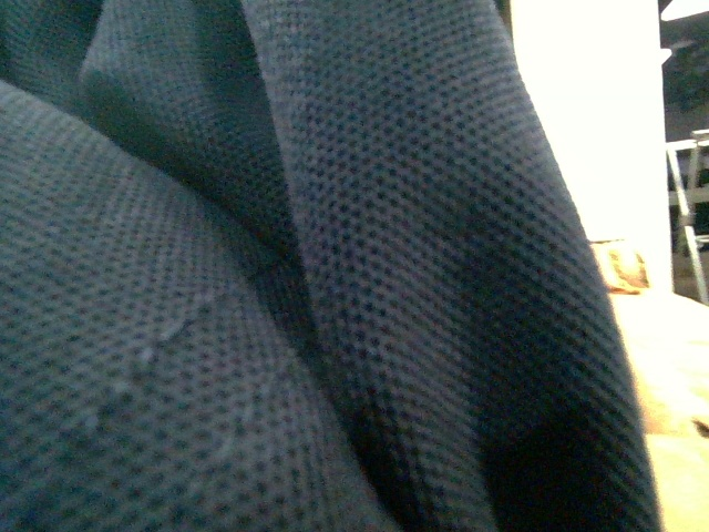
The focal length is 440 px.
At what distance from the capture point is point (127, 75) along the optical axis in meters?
0.063

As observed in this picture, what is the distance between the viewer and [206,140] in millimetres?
62

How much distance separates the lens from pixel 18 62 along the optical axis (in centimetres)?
7.1

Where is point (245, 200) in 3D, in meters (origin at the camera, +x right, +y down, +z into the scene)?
(-0.015, -0.010, 0.062)

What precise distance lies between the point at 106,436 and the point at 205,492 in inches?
0.45

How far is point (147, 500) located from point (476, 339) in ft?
0.134

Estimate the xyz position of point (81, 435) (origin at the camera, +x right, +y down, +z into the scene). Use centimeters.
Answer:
(-2.7, 1.6, 4.3)

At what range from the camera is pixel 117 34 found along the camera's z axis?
66mm

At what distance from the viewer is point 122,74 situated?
0.063m

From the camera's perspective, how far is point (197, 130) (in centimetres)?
6.2

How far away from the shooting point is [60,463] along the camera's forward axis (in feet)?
0.139

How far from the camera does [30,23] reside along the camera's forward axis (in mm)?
71

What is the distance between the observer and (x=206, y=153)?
0.202ft

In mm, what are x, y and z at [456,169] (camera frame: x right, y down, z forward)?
(12, -12, 54)
